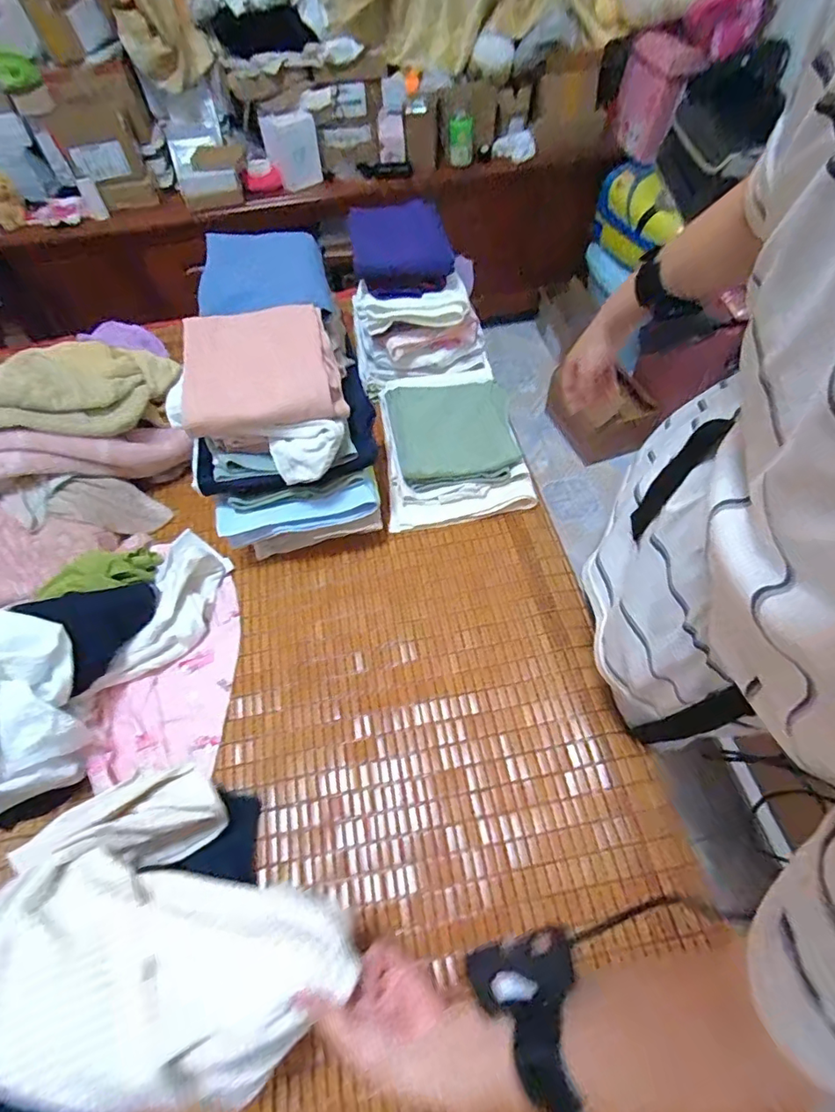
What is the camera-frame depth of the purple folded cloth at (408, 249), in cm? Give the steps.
Edges: (352, 254), (455, 254)
Physical size across the view ≈ 20.0 cm
Apparent size = 455 - 352 = 103 px
Focal length ≈ 530 px
Distance = focal length × physical size / apparent size = 530 × 20.0 / 103 = 102.9 cm
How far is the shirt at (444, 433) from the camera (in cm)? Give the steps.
Edges: (390, 433), (514, 433)
Physical size across the view ≈ 22.2 cm
Apparent size = 514 - 390 = 124 px
Distance = focal length × physical size / apparent size = 530 × 22.2 / 124 = 94.9 cm
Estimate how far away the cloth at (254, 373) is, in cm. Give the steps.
Edges: (182, 374), (341, 375)
Physical size across the view ≈ 23.5 cm
Apparent size = √((341 - 182)² + (375 - 374)²) = 159 px
Distance = focal length × physical size / apparent size = 530 × 23.5 / 159 = 78.3 cm
